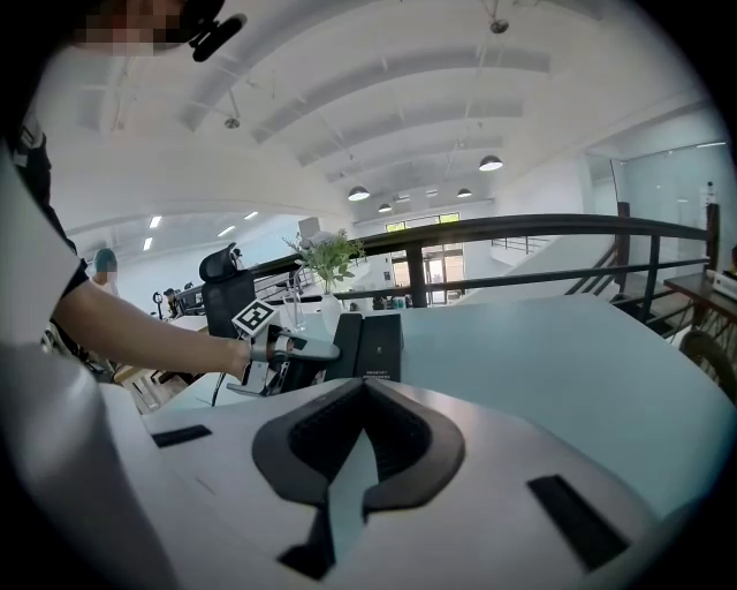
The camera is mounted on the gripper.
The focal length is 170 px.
(1) Distance to the spot at (425, 148) exceeds distance to the spot at (221, 280) by how much?
Options: 1.53 m | 0.77 m | 3.05 m | 6.09 m
Solution: 3.05 m
(2) Of the two, the spot at (329, 167) and the spot at (342, 274), which is closest to the camera?
Options: the spot at (342, 274) | the spot at (329, 167)
Solution: the spot at (342, 274)
(3) Work out how far the spot at (342, 274) is from the spot at (388, 189).
Options: 6.52 m | 3.14 m
Solution: 6.52 m
